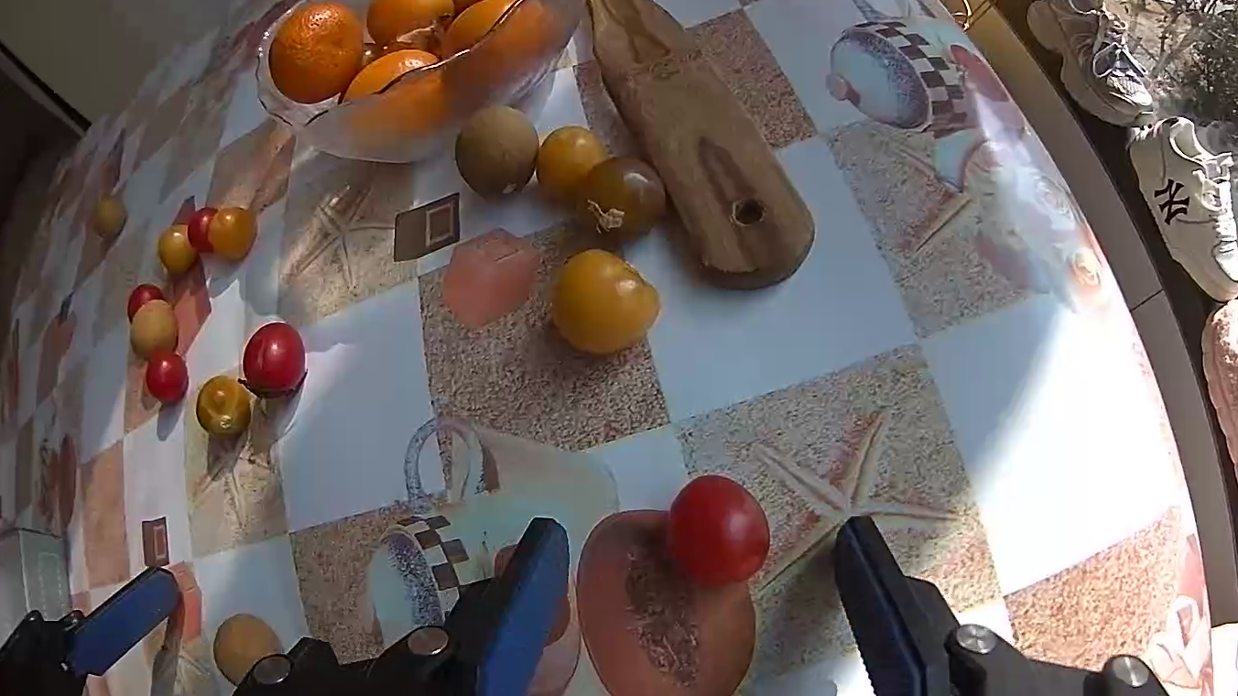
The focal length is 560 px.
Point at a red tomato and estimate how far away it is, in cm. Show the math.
Pixel: (715, 521)
Endpoints: (678, 493), (757, 572)
Size in pixels = √((757 − 678)² + (572 − 493)²) = 112 px
True size ≈ 2.3 cm
Depth = focal length × true size ÷ size in pixels = 560 × 2.3 ÷ 112 = 11.5 cm
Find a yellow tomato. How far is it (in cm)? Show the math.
Pixel: (603, 306)
Endpoints: (558, 276), (645, 334)
Size in pixels = √((645 − 558)² + (334 − 276)²) = 105 px
True size ≈ 2.5 cm
Depth = focal length × true size ÷ size in pixels = 560 × 2.5 ÷ 105 = 13.3 cm
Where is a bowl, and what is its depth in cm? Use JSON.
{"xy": [410, 120], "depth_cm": 13.1}
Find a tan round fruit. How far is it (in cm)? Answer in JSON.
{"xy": [496, 145], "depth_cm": 13.7}
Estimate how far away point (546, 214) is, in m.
0.156
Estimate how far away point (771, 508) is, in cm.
12.9
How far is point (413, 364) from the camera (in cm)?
14.7
